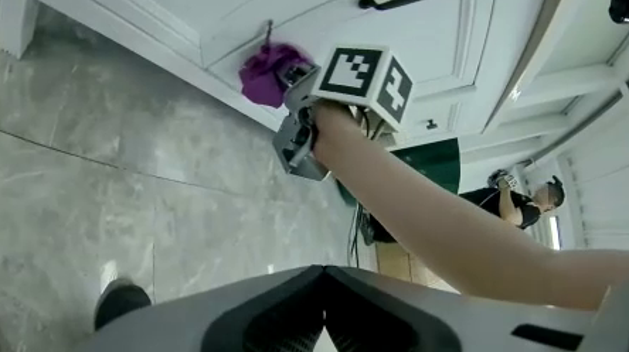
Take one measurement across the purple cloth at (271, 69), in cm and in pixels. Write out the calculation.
Real span ≈ 10.0 cm
Edges: (251, 101), (288, 45)
Span in the image = sqrt((288 - 251)^2 + (101 - 45)^2) = 67 px
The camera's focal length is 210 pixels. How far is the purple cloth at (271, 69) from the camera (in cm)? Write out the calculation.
Depth = focal length * real span / span in the image = 210 * 10.0 / 67 = 31.3 cm
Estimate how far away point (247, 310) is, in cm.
6.4
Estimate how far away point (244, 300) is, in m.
0.07
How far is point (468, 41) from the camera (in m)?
0.29
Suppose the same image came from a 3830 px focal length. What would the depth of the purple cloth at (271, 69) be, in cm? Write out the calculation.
Depth = focal length * real span / span in the image = 3830 * 10.0 / 67 = 571.6 cm
